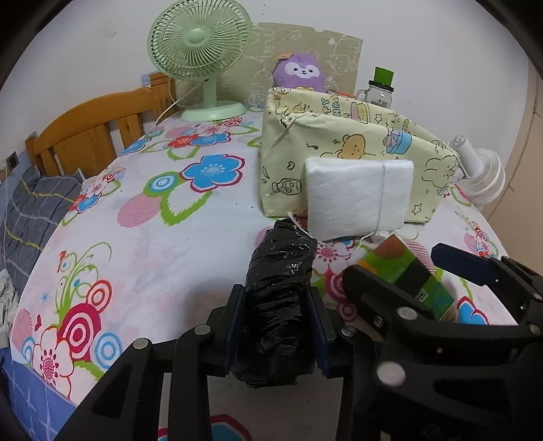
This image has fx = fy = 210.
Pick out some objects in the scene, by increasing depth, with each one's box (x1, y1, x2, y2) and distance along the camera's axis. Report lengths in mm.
yellow cartoon storage box: [260, 88, 460, 223]; 123 mm
white cloth bundle: [305, 157, 414, 241]; 143 mm
glass jar: [362, 80, 394, 109]; 405 mm
purple plush toy: [273, 53, 325, 93]; 408 mm

